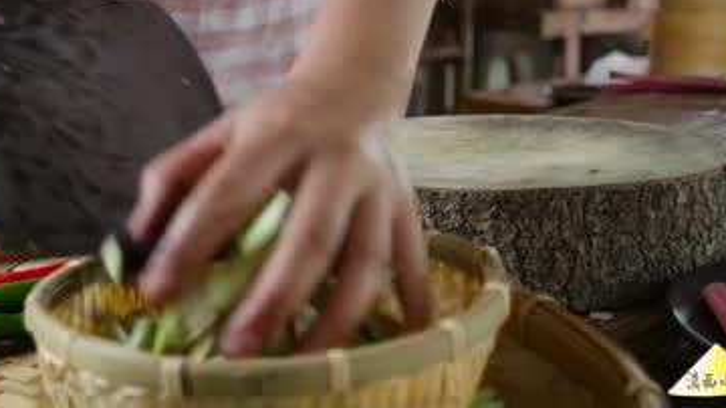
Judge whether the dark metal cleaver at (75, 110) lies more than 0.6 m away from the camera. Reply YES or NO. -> YES
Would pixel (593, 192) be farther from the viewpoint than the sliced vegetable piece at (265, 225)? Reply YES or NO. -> YES
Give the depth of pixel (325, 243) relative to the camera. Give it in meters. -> 0.630 m
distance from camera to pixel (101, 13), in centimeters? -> 79.0 cm
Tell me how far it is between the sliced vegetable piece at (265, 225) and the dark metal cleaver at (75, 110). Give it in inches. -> 4.8 in
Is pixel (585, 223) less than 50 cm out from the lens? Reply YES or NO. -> NO
